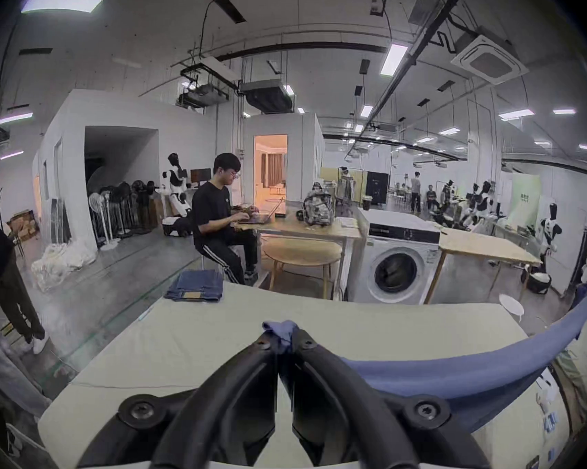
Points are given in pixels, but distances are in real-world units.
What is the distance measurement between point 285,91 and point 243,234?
4775 mm

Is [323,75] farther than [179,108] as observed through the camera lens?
Yes

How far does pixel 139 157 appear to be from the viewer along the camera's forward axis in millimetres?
3710

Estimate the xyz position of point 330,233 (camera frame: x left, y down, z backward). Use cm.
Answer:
(-26.9, -1.1, -139.3)

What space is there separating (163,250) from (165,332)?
2.75 m

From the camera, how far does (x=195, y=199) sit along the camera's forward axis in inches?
55.42

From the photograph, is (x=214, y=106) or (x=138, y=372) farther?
(x=214, y=106)

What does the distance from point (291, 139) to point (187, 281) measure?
5.82m

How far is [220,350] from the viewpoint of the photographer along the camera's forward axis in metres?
0.55

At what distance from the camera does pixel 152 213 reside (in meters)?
3.72

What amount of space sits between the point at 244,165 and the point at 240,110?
1871mm

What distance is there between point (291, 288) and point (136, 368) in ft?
5.55

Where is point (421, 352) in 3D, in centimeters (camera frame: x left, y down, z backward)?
(-49.7, 43.7, -55.3)

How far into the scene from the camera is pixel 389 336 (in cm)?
65.7

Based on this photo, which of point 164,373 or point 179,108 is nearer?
point 164,373

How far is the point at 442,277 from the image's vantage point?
2.39 metres

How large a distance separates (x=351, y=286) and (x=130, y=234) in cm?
428.7

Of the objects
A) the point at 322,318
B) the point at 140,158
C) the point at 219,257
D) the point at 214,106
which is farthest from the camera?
the point at 214,106

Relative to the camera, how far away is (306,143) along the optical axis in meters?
5.68

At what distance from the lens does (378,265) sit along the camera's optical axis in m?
1.35

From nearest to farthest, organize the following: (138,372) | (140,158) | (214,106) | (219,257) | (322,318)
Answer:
(138,372) < (322,318) < (219,257) < (140,158) < (214,106)

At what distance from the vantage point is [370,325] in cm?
72.1

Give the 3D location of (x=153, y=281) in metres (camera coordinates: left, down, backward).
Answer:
(1.684, 0.552, -1.910)
